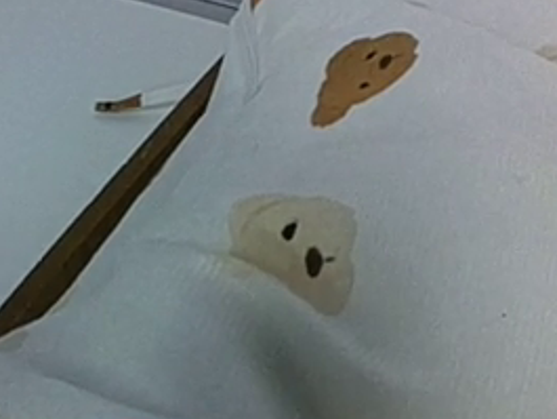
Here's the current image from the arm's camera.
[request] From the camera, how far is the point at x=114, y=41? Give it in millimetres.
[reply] Roughly 530 millimeters from the viewpoint.
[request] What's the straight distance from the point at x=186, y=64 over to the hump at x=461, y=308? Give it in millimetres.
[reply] Roughly 424 millimeters.
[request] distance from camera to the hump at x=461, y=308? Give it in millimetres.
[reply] Depth: 122 millimeters.
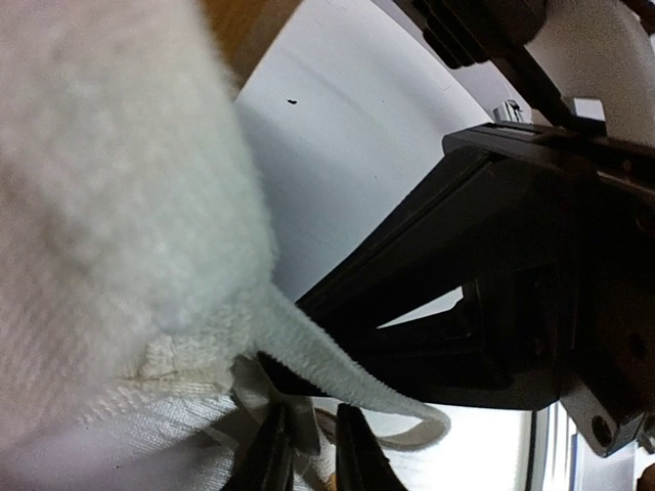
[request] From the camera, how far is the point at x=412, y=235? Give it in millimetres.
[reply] Roughly 70 millimeters from the viewpoint.
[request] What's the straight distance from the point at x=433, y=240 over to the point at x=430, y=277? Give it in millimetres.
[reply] Roughly 7 millimeters.
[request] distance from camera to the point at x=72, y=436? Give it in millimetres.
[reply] Depth: 63 millimeters.
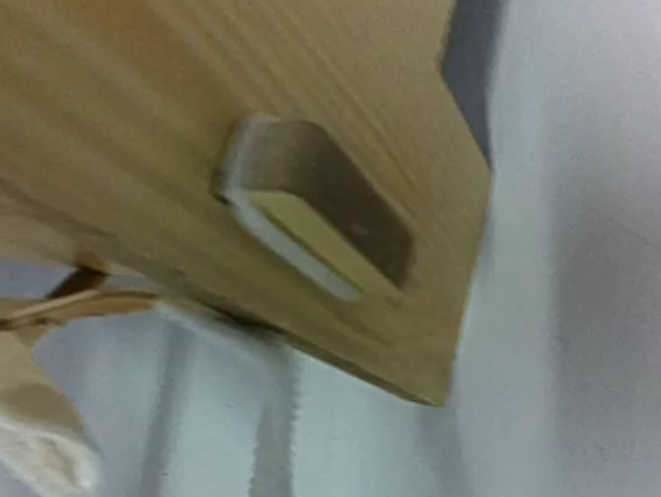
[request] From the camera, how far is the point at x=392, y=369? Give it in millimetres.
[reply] Roughly 132 millimeters from the viewpoint.
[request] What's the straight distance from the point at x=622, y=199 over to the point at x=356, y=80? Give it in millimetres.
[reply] Roughly 76 millimeters.
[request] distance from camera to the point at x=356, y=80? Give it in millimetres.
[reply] Depth: 119 millimeters.
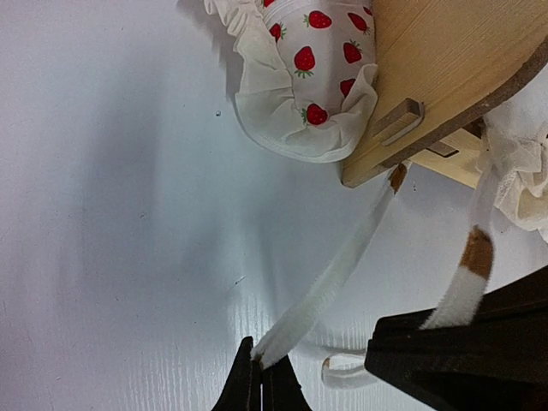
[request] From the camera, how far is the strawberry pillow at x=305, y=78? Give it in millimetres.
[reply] Roughly 184 millimeters from the viewpoint.
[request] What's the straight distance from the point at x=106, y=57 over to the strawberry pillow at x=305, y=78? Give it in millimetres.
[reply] Roughly 158 millimeters.
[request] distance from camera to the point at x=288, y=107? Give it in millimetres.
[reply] Depth: 187 millimeters.
